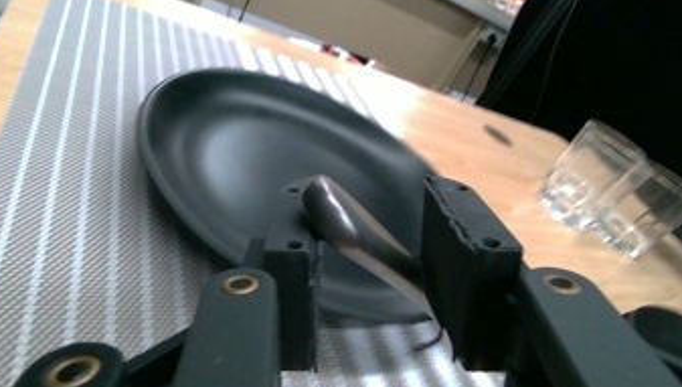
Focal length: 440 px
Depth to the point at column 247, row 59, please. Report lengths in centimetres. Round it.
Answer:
40
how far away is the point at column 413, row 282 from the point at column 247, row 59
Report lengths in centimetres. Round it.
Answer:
35
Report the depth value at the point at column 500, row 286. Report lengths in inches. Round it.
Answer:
3
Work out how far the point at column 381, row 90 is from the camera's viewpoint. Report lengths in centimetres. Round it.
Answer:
52
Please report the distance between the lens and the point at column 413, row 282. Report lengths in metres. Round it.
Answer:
0.10
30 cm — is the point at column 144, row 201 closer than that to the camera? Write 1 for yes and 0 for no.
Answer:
1
